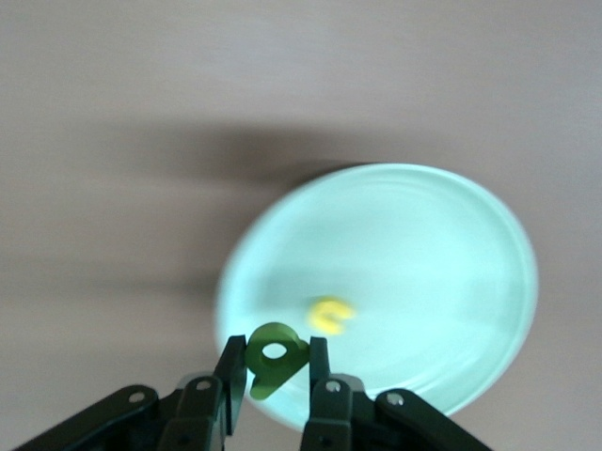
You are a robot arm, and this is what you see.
> checking depth order, the green plate at <442, 263> or the spot at pixel <294, 336> nearer the camera?
It looks like the spot at pixel <294, 336> is nearer.
> The green plate at <442, 263> and the spot at pixel <170, 248>: distance?
It comes to 17.7cm.
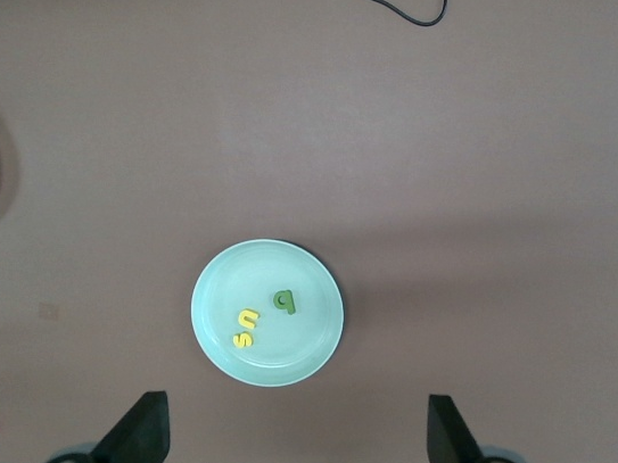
> checking depth order, the spot at pixel <545, 196> or the spot at pixel <30, 206> nearer the camera?
It looks like the spot at pixel <545, 196> is nearer.
> The pale green plate at <306, 340> and the spot at pixel <285, 435>: distance?
It comes to 14.8cm.
